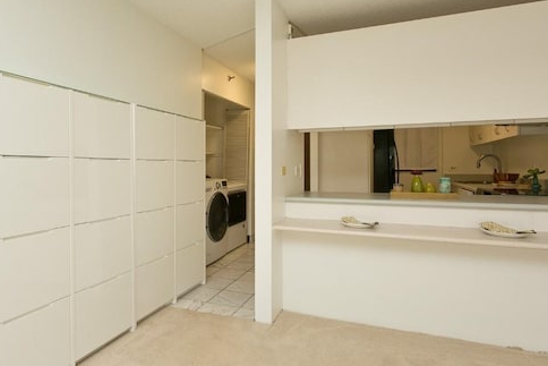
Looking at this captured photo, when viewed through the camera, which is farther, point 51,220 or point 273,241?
point 273,241

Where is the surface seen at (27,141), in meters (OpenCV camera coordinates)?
(-1.28, -0.22, 1.62)

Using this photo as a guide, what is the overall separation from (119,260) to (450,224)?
7.78 feet

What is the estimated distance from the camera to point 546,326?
7.75 ft

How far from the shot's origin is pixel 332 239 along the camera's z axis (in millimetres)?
2770

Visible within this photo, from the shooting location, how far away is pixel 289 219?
286 cm

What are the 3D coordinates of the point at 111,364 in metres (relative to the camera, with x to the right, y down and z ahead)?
(-1.00, 1.11, 2.03)

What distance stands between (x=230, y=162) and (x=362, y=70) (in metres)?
3.04

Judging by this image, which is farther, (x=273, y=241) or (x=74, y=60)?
(x=273, y=241)

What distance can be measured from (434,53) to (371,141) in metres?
1.87

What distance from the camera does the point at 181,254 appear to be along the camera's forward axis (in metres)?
3.07

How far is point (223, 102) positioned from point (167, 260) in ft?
8.84

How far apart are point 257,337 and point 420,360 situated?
1047 mm

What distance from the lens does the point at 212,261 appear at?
4197 millimetres

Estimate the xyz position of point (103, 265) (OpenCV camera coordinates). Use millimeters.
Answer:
(-1138, 548, 2161)

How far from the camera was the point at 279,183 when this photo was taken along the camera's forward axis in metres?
2.75

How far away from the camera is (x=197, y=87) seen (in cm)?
362

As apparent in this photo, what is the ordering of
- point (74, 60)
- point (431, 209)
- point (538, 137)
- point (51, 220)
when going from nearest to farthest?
point (51, 220) < point (74, 60) < point (431, 209) < point (538, 137)

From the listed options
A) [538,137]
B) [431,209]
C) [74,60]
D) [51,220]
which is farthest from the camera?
[538,137]

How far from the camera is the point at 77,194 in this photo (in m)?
1.94

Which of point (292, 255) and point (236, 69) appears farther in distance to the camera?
point (236, 69)

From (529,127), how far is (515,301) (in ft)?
5.80

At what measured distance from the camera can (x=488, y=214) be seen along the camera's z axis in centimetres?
243
